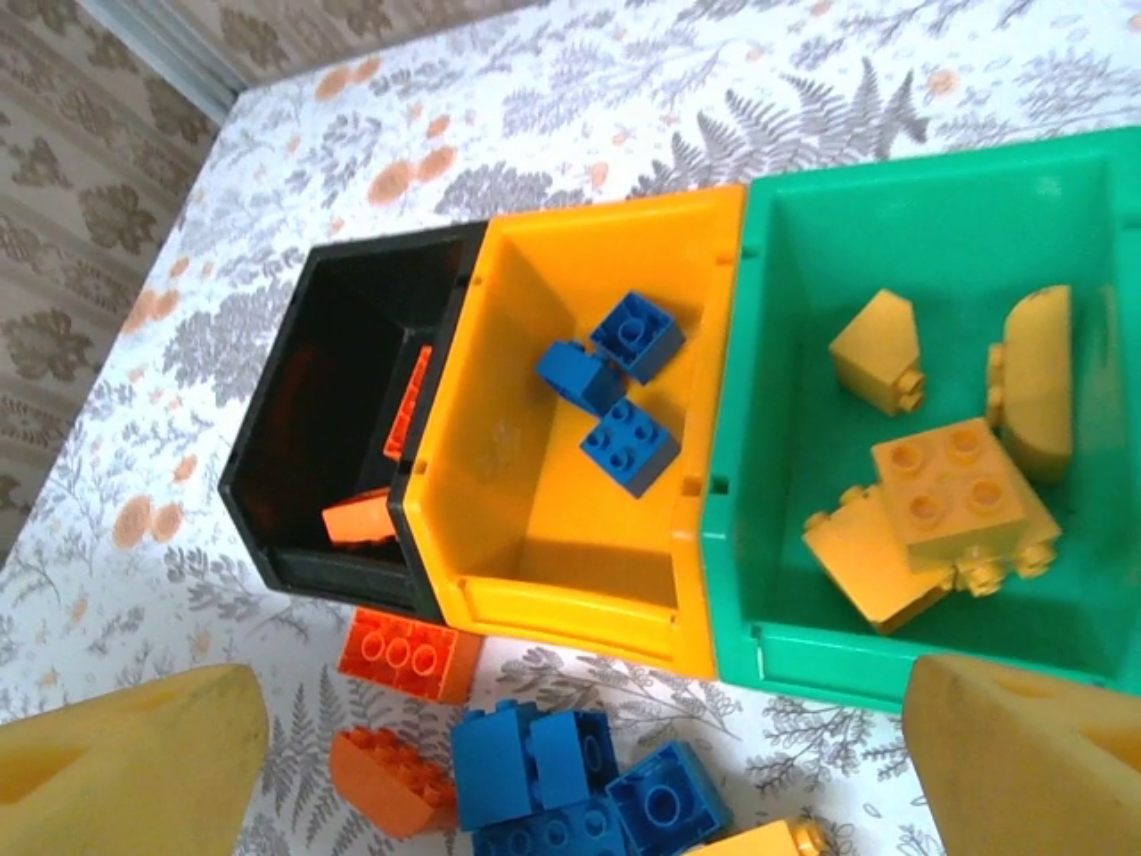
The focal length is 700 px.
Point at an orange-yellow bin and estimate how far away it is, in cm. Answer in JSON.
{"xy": [541, 551], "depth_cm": 32.7}
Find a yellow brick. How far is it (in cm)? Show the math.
Location: (874, 352)
Edges: (866, 306), (886, 413)
Size in the image = √((886 − 866)² + (413 − 306)²) = 109 px
Real size ≈ 4.3 cm
Depth = focal length × real size / size in the image = 700 × 4.3 / 109 = 27.6 cm
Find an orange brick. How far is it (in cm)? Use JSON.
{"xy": [425, 660], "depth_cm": 31.7}
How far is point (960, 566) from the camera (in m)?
0.220
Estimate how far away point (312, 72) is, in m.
0.643
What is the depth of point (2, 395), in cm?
59.9
